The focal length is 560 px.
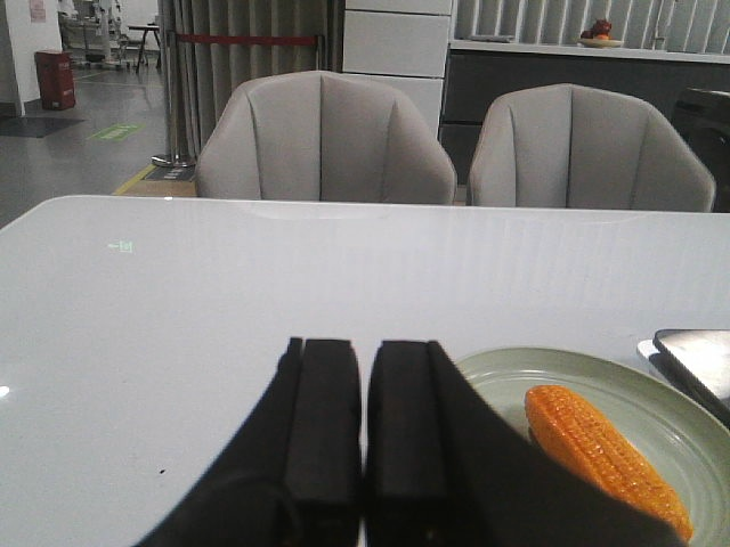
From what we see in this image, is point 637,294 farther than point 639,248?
No

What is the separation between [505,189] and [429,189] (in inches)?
7.16

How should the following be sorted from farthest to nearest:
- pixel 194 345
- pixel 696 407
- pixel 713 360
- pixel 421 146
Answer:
pixel 421 146, pixel 194 345, pixel 713 360, pixel 696 407

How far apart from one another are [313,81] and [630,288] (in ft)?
2.576

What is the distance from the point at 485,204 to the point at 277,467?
108.6 centimetres

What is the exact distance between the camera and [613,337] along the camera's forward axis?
0.531 metres

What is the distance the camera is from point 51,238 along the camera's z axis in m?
0.690

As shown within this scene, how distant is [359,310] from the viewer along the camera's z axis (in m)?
0.558

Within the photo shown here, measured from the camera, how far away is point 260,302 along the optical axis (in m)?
0.562

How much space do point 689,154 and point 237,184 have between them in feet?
2.938

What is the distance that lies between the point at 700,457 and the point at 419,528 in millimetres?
365

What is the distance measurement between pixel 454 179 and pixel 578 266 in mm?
438

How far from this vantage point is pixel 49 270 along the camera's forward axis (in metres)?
0.607

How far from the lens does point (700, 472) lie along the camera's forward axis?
352 millimetres

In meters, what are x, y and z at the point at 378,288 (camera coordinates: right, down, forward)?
(0.013, 0.044, 0.607)

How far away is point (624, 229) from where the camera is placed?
838 mm

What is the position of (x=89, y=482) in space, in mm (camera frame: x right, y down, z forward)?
(-165, 140, 338)

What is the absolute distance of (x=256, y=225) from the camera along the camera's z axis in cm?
77.6

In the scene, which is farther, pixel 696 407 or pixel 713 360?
pixel 713 360

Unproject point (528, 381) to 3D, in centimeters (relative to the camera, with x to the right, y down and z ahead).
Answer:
(12.8, 10.4, 44.0)

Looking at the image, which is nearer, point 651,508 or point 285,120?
point 651,508

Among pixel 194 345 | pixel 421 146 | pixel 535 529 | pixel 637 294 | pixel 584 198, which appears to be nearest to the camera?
pixel 535 529

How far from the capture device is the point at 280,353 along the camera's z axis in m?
0.479
